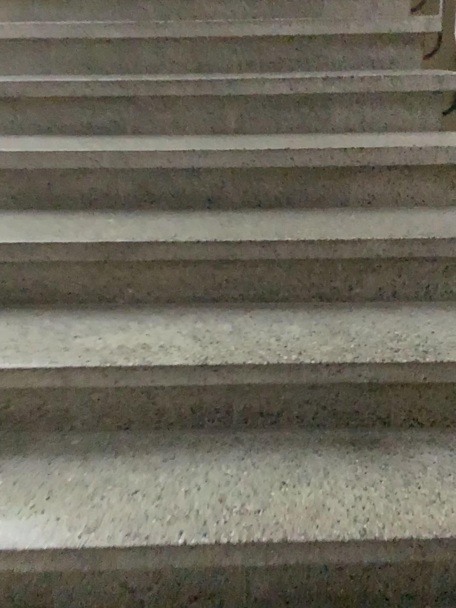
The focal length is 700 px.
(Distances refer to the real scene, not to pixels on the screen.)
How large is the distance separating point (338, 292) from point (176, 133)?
78 cm

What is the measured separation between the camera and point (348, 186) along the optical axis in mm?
1817

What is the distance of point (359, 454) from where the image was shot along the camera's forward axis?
1.31 metres

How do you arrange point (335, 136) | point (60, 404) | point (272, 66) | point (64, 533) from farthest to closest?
point (272, 66) → point (335, 136) → point (60, 404) → point (64, 533)

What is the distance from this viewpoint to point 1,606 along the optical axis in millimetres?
1151

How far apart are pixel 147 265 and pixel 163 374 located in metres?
0.33

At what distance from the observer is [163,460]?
129 cm

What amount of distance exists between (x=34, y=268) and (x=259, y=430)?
63 centimetres

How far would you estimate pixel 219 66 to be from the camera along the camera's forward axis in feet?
7.41

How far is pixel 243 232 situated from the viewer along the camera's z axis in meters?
1.61

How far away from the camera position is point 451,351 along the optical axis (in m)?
1.35

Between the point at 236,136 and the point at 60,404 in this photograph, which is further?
the point at 236,136

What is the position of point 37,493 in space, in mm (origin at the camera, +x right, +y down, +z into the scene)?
(-321, 320, 1197)

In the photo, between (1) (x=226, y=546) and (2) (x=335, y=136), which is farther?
(2) (x=335, y=136)

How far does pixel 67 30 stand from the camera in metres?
2.30

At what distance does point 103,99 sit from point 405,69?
0.90m

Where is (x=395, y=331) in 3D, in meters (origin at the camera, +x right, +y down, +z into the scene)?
(0.34, 0.06, 1.44)

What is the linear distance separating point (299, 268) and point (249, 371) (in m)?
0.34

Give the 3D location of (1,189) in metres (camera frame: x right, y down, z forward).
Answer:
(-0.60, -0.30, 1.85)

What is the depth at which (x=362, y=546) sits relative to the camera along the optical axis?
110cm

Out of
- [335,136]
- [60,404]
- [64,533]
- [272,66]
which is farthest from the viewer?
[272,66]

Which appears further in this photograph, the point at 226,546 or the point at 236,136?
the point at 236,136

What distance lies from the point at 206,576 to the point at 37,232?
857 mm
